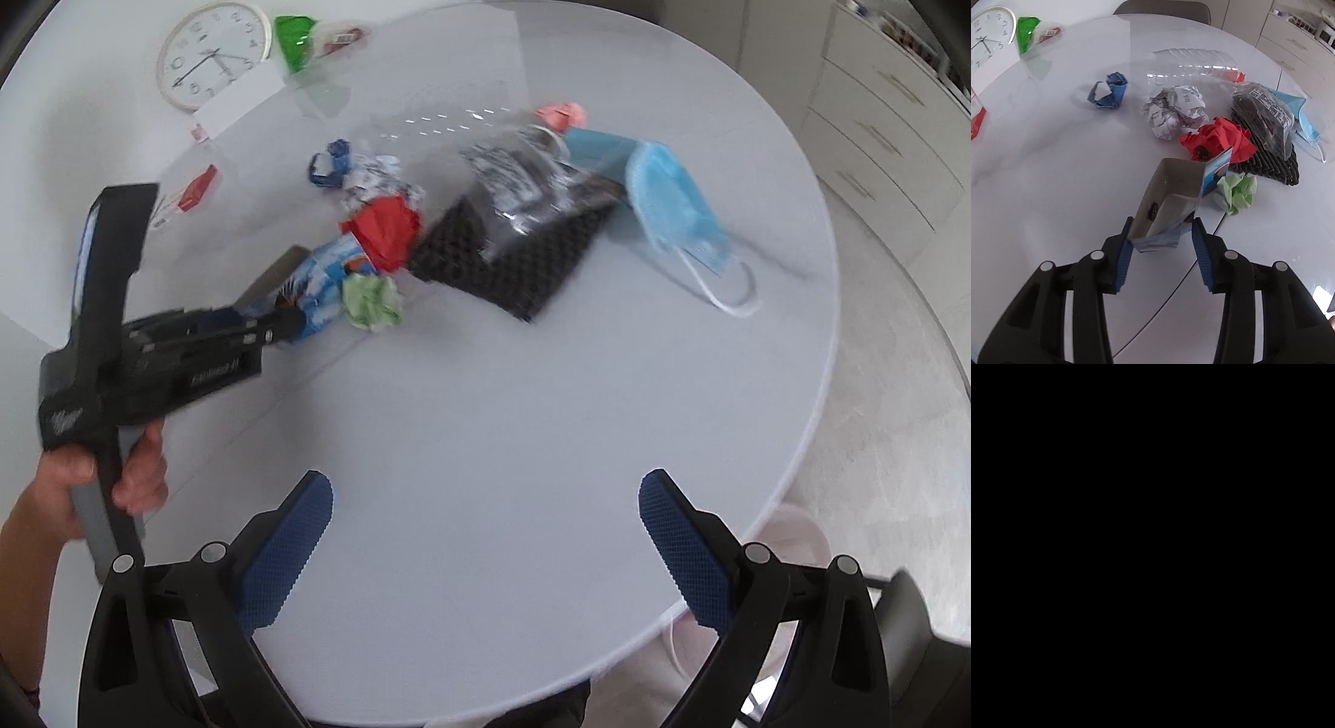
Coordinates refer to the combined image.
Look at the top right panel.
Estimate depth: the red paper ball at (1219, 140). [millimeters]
130 millimeters
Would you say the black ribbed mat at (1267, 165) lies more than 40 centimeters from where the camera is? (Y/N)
N
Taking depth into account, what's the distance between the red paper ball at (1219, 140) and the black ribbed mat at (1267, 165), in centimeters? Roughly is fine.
8 centimeters
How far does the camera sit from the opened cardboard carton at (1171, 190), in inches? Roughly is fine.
6 inches
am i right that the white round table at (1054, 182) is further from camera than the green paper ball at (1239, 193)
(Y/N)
Y
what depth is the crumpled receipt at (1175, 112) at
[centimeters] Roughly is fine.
15 centimeters
